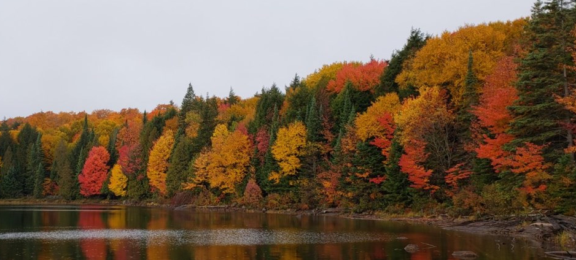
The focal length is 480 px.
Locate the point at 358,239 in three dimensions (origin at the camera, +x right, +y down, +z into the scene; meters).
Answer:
(5.78, 9.00, 39.49)

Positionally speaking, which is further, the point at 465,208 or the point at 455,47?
the point at 455,47

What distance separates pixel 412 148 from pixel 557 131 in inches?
726

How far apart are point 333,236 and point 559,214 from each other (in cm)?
1836

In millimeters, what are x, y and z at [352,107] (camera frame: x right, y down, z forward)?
(10118, -3592, 75049)

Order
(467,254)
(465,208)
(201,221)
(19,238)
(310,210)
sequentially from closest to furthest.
(467,254) → (19,238) → (465,208) → (201,221) → (310,210)

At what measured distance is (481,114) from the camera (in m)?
47.8

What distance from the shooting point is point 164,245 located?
36450 millimetres

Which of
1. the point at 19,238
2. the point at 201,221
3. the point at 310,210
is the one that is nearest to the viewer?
the point at 19,238

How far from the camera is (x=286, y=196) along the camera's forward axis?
258 feet

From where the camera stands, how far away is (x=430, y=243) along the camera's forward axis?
3658 cm

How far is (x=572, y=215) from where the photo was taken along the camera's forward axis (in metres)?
38.2

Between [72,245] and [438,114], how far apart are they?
4191 cm

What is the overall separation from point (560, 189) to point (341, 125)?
40.3 meters

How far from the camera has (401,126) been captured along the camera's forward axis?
60231mm

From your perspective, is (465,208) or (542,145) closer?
(542,145)

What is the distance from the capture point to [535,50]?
139 ft

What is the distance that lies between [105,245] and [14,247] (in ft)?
20.6

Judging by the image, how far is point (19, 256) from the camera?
101 ft

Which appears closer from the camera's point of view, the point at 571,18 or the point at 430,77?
the point at 571,18

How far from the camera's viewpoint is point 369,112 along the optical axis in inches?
2726

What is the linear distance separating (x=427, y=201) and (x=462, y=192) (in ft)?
23.8

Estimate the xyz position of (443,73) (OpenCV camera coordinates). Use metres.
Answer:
(20.33, -7.44, 63.00)
